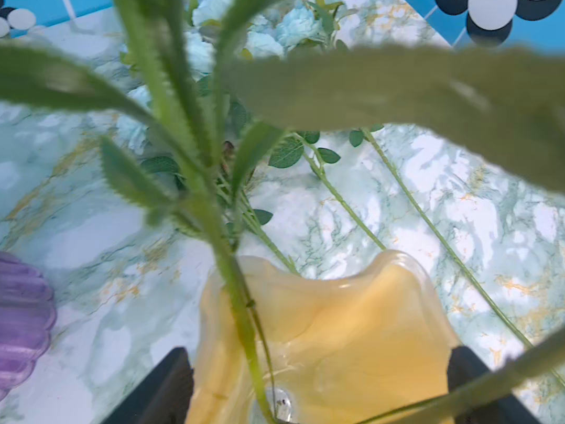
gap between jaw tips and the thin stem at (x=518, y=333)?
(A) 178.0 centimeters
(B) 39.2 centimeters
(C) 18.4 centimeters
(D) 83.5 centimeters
B
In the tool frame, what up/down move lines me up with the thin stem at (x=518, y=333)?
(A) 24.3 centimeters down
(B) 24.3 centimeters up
A
